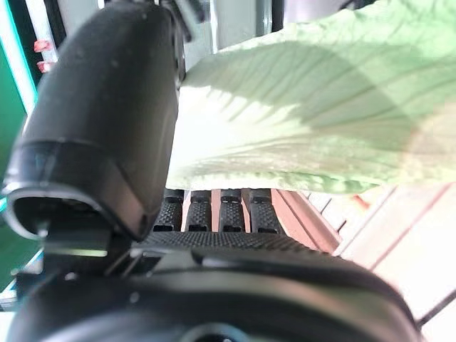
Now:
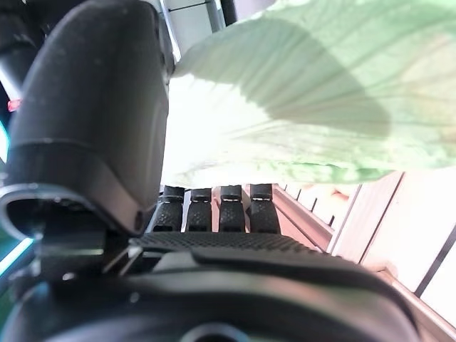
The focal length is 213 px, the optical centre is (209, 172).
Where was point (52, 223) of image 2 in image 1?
on the gripper
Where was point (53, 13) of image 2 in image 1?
out of view
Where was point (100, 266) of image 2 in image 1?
on the gripper
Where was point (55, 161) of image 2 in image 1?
on the gripper
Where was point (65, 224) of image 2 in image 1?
on the gripper
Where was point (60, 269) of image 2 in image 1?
on the gripper
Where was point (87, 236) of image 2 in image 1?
on the gripper
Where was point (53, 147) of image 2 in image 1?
on the gripper
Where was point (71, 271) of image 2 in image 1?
on the gripper
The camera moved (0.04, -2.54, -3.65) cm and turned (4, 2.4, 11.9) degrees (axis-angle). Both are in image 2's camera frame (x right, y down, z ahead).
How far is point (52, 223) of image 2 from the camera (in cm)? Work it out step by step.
In image 1: it moves with the camera, so can't triangulate
Depth ≈ 5.4 cm
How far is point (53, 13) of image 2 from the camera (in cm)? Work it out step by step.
In image 1: out of view, so can't triangulate
Depth ≈ 17.6 cm
